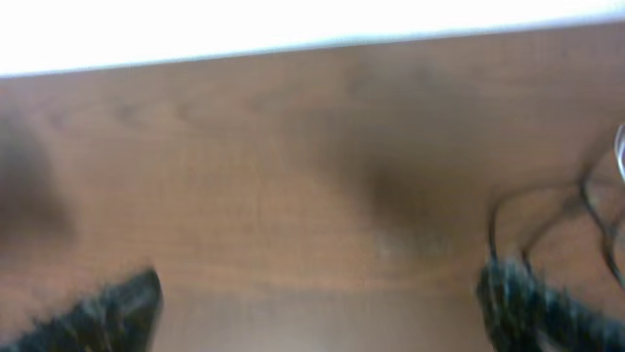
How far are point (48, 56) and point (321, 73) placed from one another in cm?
44.6

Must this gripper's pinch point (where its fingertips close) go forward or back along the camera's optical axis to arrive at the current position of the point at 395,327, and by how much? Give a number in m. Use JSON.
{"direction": "forward", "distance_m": 0.203}

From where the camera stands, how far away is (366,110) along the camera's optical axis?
0.404 meters

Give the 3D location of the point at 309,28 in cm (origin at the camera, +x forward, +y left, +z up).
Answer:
(45.5, 0.1, 21.0)

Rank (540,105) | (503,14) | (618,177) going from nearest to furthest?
(618,177) < (540,105) < (503,14)

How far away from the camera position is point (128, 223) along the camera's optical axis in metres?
0.373

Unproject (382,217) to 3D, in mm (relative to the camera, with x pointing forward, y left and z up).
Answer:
(343, -79, -46)

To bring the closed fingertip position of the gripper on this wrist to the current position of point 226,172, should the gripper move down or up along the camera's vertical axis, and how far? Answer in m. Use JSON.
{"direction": "up", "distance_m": 0.037}

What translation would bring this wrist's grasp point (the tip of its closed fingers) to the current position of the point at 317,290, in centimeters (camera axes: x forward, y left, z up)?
(22.4, -0.9, -8.2)

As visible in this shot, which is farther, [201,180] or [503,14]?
[503,14]

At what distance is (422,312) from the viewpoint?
300 millimetres

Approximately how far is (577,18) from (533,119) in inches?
7.44

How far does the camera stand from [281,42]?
471mm

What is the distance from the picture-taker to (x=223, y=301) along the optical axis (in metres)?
0.324

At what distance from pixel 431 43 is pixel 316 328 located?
15.46 inches

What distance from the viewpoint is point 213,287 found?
1.085ft

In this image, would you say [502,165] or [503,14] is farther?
[503,14]

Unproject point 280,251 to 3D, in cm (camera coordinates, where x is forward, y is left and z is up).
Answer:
(34.0, 3.1, -8.2)

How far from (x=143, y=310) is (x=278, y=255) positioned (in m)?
0.257

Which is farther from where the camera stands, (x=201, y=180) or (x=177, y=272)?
(x=201, y=180)

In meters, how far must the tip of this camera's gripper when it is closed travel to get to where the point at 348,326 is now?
0.238

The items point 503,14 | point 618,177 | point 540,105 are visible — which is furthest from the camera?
point 503,14

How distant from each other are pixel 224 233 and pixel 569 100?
440 mm

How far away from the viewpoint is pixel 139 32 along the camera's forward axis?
46.2 cm

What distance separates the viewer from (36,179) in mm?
415

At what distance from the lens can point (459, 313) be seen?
29.6 cm

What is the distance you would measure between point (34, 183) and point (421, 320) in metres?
0.497
